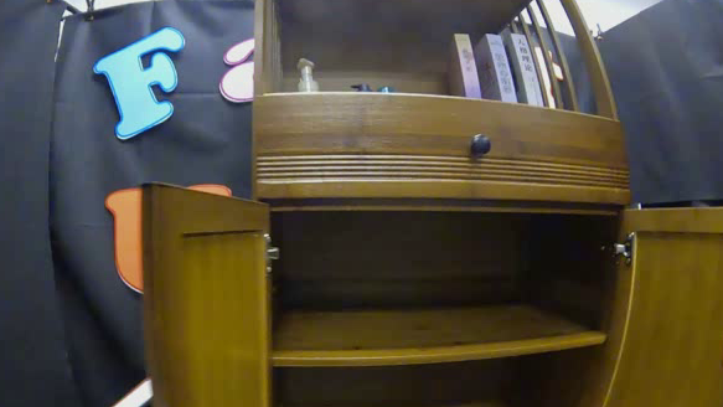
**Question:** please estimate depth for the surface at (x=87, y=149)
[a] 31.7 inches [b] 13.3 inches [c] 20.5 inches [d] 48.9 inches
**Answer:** a

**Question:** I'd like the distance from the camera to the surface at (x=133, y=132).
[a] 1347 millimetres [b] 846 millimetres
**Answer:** b

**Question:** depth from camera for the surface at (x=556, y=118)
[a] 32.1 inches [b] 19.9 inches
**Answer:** b

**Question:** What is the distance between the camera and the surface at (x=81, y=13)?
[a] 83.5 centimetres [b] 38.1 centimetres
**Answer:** a

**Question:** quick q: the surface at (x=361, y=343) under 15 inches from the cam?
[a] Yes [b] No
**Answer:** b

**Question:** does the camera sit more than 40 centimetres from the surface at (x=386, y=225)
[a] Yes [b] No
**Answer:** a

